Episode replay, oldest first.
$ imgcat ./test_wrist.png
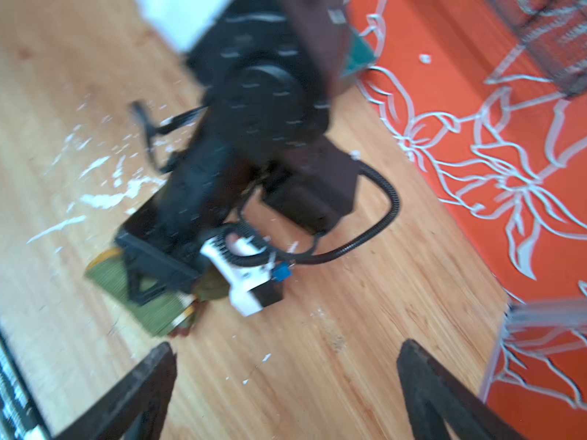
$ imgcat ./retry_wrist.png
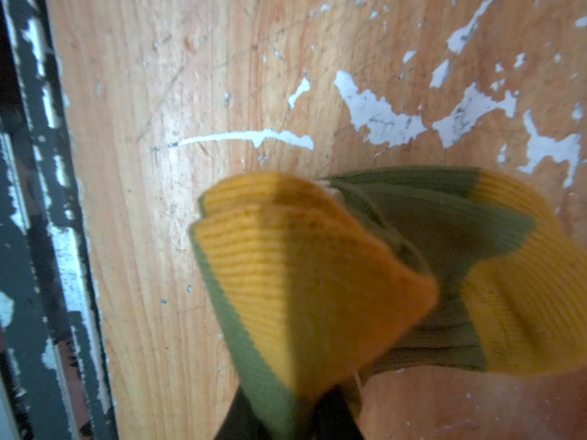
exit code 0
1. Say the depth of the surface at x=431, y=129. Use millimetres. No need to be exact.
roughly 95 millimetres
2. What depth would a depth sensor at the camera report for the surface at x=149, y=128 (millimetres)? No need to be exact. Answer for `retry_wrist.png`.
roughly 87 millimetres
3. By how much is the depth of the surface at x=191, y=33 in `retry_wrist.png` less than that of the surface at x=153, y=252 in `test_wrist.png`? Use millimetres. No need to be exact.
93 millimetres
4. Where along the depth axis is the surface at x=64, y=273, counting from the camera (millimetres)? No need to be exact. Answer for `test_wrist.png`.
roughly 245 millimetres
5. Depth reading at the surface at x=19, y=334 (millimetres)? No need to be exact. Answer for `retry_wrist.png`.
roughly 110 millimetres
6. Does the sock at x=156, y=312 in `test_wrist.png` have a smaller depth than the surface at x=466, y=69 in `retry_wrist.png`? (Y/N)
N
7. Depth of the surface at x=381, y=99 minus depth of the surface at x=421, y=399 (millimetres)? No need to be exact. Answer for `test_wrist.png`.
roughly 541 millimetres
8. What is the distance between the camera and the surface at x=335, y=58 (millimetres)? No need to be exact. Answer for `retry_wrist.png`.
roughly 86 millimetres
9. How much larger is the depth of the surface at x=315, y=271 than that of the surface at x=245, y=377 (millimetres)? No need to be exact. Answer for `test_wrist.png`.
roughly 90 millimetres
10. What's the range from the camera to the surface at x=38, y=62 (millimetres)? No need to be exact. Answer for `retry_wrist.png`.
roughly 81 millimetres
